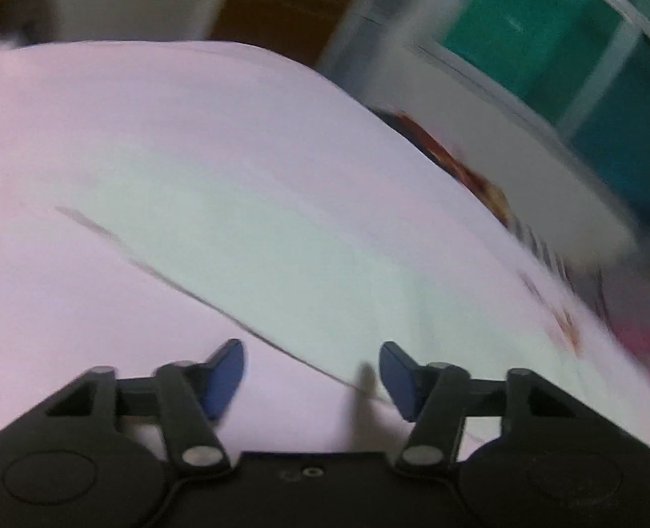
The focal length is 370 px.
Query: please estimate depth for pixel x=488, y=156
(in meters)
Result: 1.628m
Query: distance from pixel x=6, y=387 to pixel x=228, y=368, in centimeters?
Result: 7.7cm
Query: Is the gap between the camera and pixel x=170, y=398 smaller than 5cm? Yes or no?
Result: no
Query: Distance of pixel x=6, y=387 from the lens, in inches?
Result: 3.1in
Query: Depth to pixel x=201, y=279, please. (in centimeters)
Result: 15.1cm
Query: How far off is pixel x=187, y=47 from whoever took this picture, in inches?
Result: 12.2in
